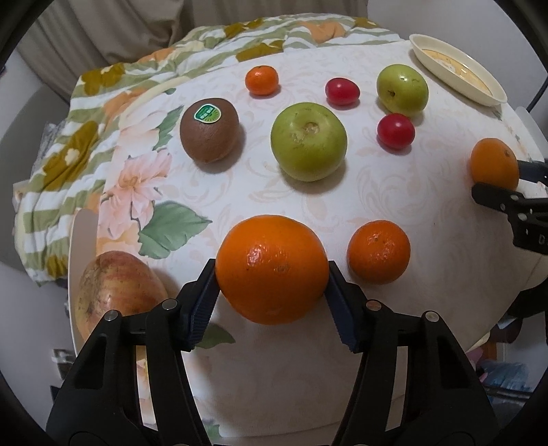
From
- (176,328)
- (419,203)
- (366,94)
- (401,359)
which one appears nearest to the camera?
(176,328)

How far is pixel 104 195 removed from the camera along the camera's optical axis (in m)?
0.17

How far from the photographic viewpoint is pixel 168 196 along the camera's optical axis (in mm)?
167

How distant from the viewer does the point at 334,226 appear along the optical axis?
5.37 inches

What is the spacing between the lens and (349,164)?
15.5cm

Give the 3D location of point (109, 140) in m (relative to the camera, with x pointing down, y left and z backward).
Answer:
(-0.226, 0.534, -0.510)

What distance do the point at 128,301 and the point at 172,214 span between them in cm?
8.8

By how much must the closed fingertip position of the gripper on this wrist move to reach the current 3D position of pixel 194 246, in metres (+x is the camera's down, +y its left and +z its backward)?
(-0.008, 0.057, -0.015)

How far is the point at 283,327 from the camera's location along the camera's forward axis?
0.12 m

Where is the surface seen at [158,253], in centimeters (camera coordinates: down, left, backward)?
(3.4, 9.0, -14.7)

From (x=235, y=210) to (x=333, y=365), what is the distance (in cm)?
12.6

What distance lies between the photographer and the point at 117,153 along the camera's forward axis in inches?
8.16

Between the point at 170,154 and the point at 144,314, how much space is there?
0.534 ft

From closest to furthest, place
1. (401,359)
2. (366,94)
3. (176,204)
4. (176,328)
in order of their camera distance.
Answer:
1. (176,328)
2. (401,359)
3. (176,204)
4. (366,94)

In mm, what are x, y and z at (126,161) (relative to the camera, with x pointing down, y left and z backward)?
(-56, 171, -199)

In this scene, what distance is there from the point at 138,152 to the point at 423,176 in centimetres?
28.7

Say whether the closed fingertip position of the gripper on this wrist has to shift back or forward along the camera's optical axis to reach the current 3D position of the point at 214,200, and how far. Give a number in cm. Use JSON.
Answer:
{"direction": "forward", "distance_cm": 2.8}

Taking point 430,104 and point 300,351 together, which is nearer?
point 300,351

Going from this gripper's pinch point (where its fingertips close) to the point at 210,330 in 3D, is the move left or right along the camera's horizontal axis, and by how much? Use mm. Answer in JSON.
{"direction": "left", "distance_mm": 41}

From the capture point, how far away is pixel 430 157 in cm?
14.6

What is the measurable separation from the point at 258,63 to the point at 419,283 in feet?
1.01

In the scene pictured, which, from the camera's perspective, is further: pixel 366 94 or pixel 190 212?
pixel 366 94

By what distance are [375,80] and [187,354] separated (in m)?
0.33

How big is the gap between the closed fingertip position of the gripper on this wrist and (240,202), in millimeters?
52

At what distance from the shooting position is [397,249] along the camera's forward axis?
0.312 ft

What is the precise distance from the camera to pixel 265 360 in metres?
0.11

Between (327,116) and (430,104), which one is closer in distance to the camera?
(327,116)
